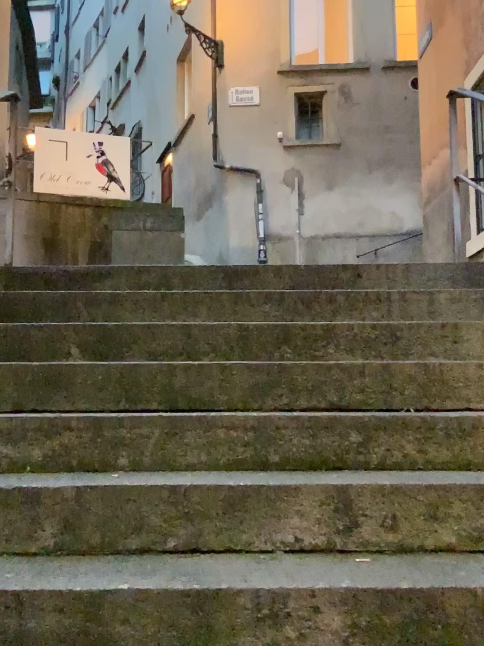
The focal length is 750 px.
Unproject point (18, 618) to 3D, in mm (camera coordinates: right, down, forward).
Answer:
(-442, 582, 1469)

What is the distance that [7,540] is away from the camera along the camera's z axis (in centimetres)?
179

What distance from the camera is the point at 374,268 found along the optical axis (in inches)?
134

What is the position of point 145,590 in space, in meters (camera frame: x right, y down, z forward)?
(-0.20, 0.54, 1.50)

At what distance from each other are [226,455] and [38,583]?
695 millimetres

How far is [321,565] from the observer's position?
1655mm

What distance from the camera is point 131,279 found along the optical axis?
3574 millimetres

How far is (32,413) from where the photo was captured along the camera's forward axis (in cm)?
233

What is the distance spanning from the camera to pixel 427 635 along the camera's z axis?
58.9 inches

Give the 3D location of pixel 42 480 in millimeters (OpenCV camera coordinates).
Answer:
(-502, 397, 1878)

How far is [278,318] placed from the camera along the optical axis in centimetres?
308

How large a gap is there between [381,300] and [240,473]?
1.45 meters

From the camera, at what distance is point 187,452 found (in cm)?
210

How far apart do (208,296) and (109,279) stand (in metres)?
0.54

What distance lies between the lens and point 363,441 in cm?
215

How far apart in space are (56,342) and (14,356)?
0.18 m

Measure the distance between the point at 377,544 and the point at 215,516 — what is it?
0.40 metres
